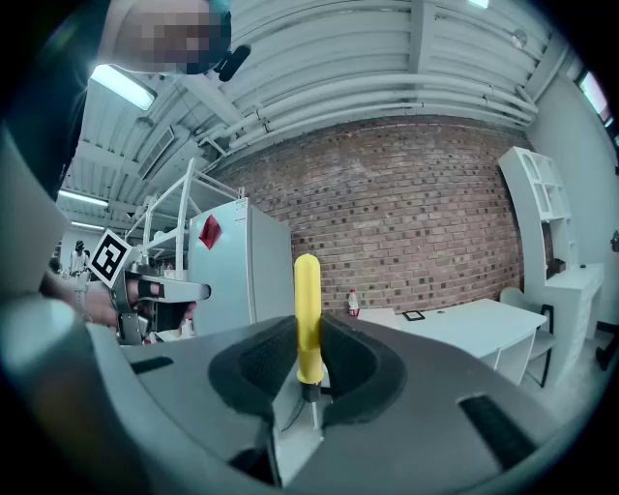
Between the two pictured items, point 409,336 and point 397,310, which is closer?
point 409,336

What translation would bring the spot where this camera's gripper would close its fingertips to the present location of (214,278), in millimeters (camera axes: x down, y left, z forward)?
(129, 500, 591)

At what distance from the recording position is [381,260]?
103.8cm

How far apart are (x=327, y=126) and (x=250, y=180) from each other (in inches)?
40.53

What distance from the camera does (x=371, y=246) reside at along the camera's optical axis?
107.1 centimetres

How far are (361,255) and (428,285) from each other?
22.90 inches

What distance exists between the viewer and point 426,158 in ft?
3.224

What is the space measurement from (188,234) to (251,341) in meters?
1.104

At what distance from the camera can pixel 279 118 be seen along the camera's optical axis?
1.169 m

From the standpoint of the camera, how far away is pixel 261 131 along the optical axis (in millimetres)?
1231

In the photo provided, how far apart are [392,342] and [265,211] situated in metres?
1.467

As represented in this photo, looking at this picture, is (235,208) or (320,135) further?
(320,135)

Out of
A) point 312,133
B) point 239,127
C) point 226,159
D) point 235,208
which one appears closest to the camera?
point 235,208

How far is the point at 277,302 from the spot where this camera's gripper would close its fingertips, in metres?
0.853

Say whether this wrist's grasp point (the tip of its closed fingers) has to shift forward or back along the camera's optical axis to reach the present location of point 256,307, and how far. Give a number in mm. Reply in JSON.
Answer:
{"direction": "forward", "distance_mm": 577}

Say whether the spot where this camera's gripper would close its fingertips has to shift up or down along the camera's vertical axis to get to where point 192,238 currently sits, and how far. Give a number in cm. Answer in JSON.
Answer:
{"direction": "up", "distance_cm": 9.7}

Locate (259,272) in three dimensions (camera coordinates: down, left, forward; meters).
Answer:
(0.144, 0.261, 0.752)

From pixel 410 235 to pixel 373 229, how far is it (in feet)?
0.956

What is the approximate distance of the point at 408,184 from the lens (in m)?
1.022

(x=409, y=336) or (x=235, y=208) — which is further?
(x=235, y=208)

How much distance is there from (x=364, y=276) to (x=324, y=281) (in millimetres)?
313

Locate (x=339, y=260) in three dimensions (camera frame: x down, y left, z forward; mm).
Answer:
(122, -246, 1135)

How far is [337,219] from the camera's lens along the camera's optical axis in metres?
1.175

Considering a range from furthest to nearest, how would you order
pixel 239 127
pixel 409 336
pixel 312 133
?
pixel 312 133 > pixel 239 127 > pixel 409 336

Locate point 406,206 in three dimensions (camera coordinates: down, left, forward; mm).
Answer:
(-308, -776, 1016)

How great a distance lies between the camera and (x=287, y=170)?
4.519ft

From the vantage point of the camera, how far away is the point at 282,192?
1.361 m
